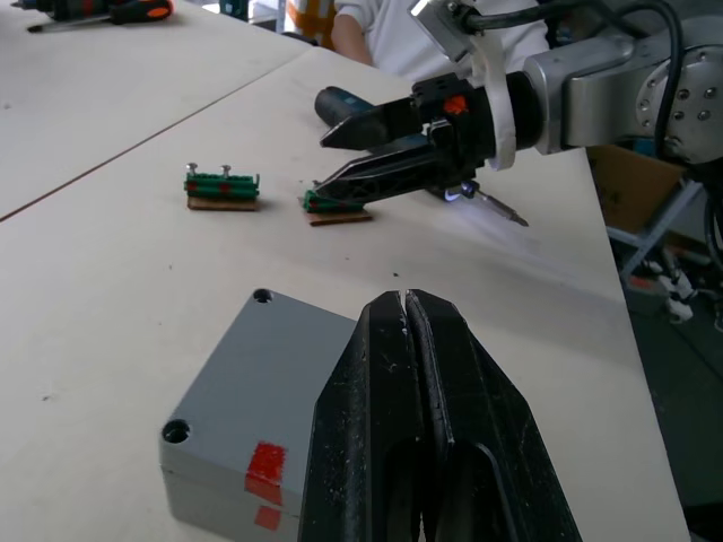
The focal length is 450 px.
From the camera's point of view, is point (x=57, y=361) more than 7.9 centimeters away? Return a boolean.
True
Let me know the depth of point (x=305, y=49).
The camera is 57.3 centimeters from point (x=305, y=49).
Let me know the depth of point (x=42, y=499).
It's about 15.4 centimeters away.
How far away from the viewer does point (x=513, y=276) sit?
Maybe 31.9 centimeters.
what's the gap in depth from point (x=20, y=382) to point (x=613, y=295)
15.2 centimeters behind.
